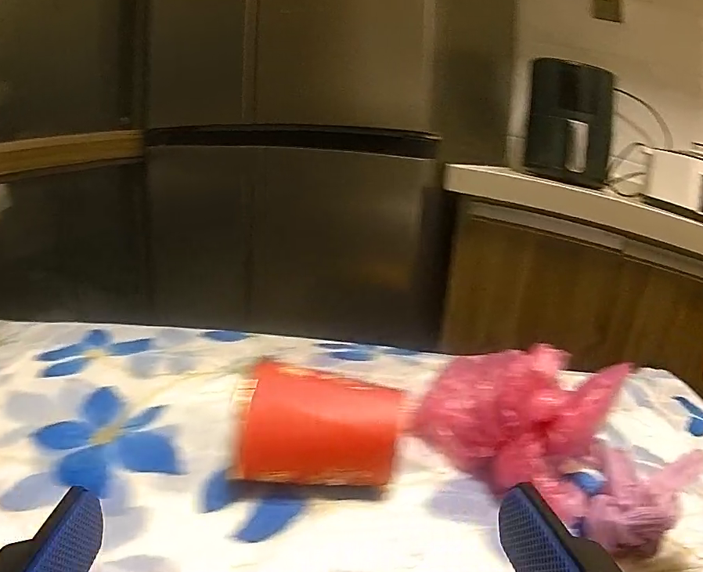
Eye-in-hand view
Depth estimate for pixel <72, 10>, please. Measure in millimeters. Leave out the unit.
913
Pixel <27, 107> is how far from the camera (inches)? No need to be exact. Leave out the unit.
35
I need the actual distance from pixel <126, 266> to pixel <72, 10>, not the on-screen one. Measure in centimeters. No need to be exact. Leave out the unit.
73
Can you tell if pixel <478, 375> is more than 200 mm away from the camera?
Yes
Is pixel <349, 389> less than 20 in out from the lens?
Yes
